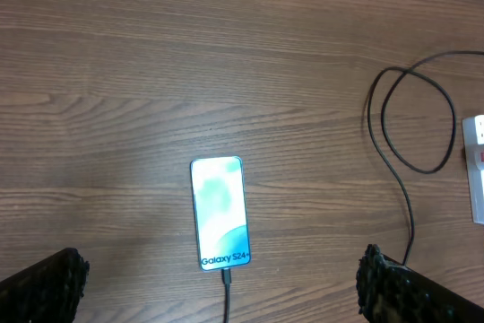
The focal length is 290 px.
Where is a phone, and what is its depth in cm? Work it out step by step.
Position in the image: (223, 247)
Opposite edges: (215, 158), (225, 267)
Size in the image = √((225 − 215)² + (267 − 158)²) = 109 px
Physical size ≈ 15.7 cm
Depth = focal length × physical size / size in the image = 290 × 15.7 / 109 = 41.8 cm
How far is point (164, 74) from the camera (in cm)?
42.4
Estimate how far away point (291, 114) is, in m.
0.47
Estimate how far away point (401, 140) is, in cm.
52.8
